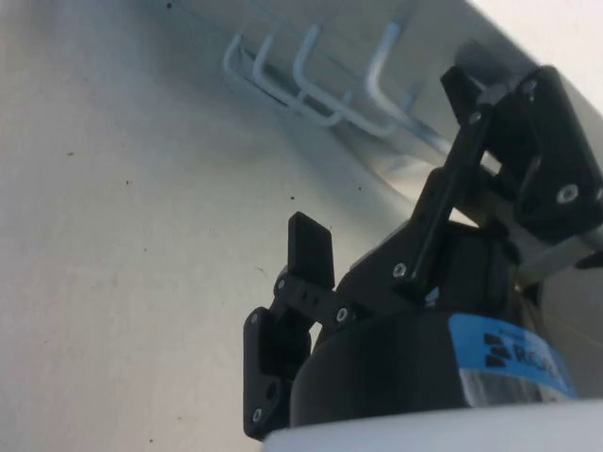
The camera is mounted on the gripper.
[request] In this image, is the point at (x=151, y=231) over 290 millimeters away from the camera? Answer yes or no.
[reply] yes
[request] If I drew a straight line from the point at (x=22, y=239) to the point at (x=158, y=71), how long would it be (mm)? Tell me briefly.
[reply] I'd say 170 millimeters.
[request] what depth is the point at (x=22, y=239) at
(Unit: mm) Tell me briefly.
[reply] Close to 454 millimeters.
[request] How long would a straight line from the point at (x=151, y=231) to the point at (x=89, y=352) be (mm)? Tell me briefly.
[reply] About 120 millimeters, straight-line.
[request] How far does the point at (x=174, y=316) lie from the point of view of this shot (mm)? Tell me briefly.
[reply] Maybe 518 millimeters.
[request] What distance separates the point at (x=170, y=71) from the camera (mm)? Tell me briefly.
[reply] Looks like 454 millimeters.
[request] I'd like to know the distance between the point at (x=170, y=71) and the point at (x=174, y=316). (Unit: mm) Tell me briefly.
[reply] About 213 millimeters apart.
